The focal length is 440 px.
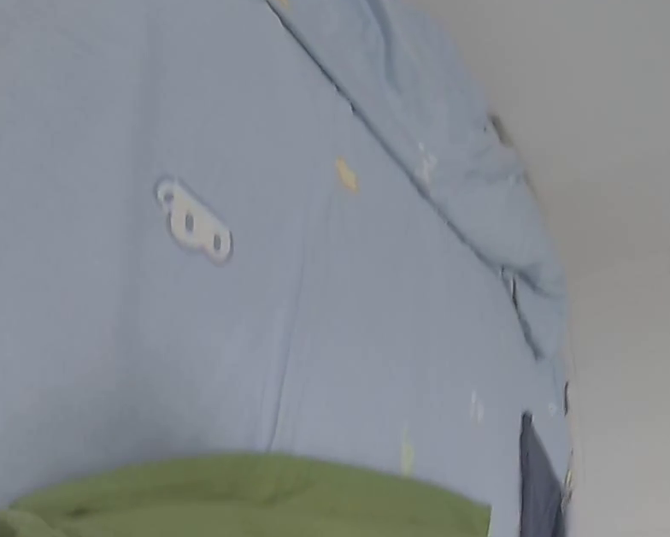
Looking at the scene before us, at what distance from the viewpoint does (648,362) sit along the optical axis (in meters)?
1.041

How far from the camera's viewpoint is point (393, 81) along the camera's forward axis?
50.6 centimetres

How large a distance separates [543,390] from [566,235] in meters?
0.877

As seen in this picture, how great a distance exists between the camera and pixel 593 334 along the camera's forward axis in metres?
1.186

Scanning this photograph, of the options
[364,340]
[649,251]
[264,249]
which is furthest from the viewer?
[649,251]

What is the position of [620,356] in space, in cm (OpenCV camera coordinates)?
(78.5, 19.4, 110.0)

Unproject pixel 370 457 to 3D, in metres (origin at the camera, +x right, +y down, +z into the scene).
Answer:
(0.027, 0.128, 0.285)

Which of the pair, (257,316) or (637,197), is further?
(637,197)

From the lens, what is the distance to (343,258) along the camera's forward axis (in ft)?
1.112

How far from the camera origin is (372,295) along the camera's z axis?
0.359m

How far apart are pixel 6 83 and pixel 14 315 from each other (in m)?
0.108

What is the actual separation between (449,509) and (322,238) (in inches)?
10.02

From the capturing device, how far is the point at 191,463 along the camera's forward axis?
0.525 feet

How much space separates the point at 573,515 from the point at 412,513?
0.903 meters

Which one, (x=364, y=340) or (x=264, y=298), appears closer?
(x=264, y=298)

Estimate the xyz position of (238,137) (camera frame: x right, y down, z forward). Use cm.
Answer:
(-5.9, -8.6, 28.4)

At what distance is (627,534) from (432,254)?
2.849 ft

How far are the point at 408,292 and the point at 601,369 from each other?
97.9 cm

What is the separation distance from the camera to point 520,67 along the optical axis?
1447mm

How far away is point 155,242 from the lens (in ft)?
0.659

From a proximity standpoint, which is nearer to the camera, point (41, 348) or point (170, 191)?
point (41, 348)

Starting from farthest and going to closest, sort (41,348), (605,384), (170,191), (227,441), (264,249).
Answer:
(605,384)
(264,249)
(170,191)
(227,441)
(41,348)

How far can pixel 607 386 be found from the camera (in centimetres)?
106.6
